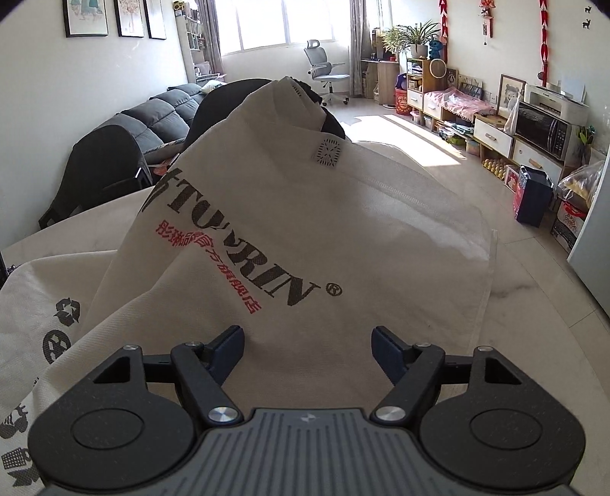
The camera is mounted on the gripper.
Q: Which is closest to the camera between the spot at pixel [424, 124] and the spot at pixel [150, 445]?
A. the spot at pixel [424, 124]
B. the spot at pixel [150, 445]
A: B
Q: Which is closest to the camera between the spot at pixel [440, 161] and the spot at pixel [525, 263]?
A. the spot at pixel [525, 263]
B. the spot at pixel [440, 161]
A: A
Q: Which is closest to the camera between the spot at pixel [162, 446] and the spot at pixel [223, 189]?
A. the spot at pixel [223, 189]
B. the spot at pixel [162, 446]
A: B
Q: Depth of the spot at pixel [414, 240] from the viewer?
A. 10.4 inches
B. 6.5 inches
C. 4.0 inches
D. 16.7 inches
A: B
